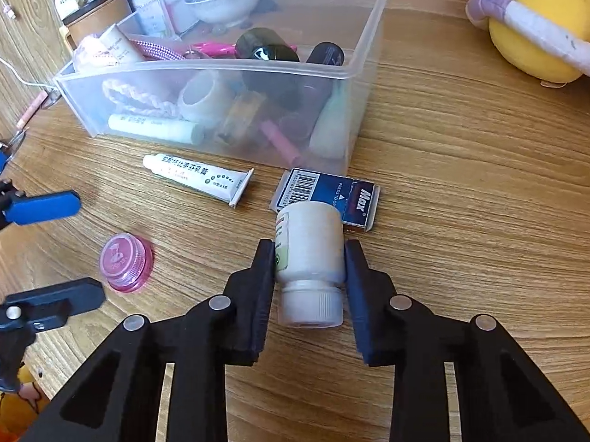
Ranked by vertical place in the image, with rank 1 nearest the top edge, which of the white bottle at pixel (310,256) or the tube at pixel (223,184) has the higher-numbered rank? the white bottle
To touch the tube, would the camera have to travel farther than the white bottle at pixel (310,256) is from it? yes
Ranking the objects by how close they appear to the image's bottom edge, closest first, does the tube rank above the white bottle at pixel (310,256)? no
